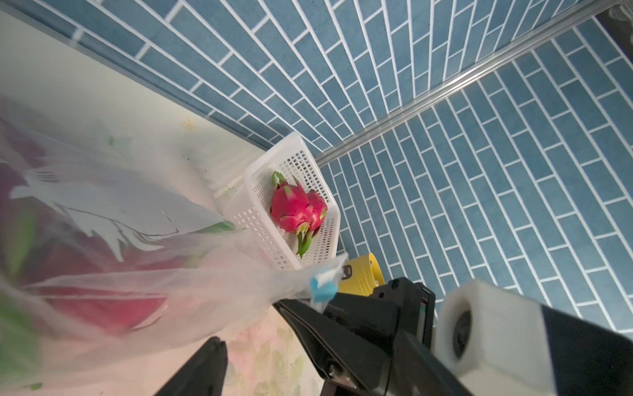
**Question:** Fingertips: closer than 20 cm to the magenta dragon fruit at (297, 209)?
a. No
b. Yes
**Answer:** a

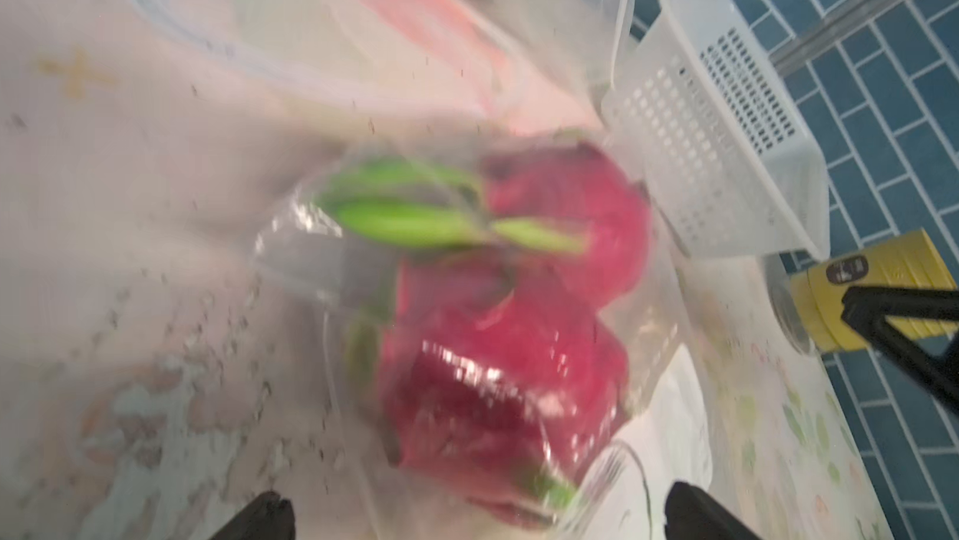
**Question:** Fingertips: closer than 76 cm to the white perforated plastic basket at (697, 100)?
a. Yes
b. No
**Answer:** a

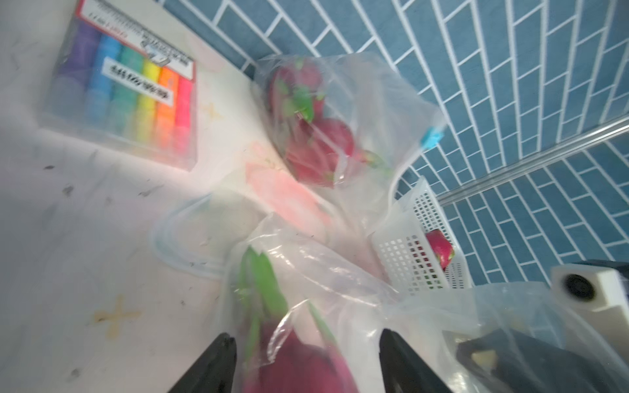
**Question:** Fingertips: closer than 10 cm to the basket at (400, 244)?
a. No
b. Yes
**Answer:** a

